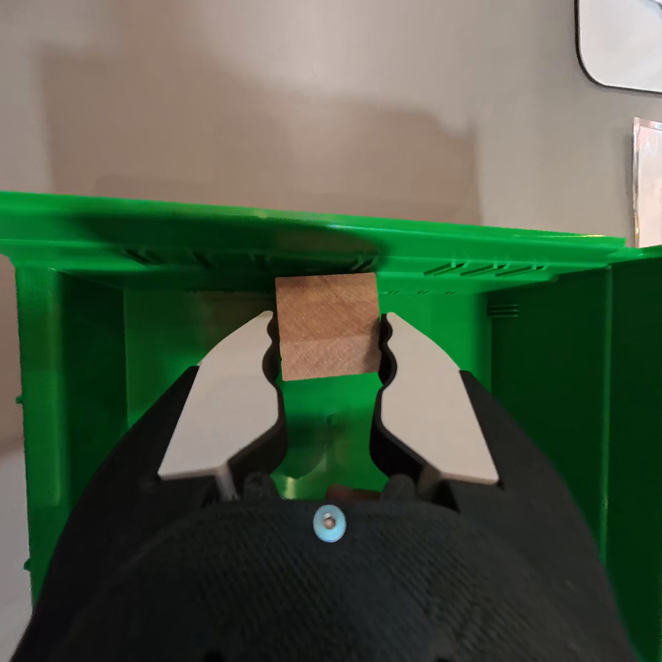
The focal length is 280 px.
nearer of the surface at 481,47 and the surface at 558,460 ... the surface at 558,460
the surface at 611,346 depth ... 0.15 m
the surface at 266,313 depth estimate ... 0.12 m
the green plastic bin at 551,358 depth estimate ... 0.18 m
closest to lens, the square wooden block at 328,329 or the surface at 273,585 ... the surface at 273,585
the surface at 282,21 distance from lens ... 0.19 m
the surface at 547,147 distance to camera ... 0.23 m
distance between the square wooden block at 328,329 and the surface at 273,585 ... 0.10 m
